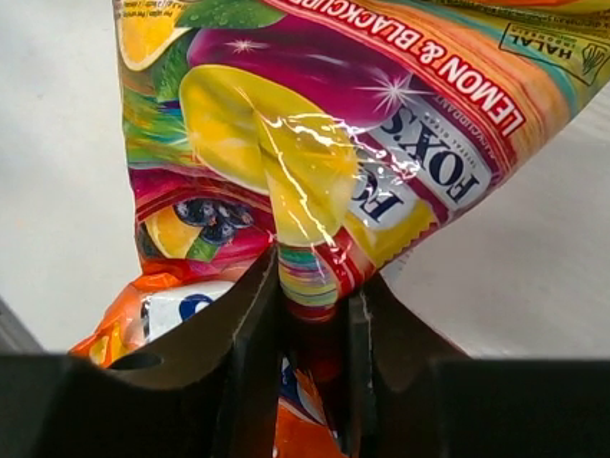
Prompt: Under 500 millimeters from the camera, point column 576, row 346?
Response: yes

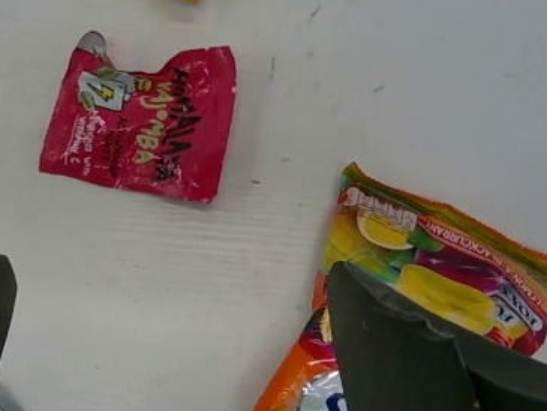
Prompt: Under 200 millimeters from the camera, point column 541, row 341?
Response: no

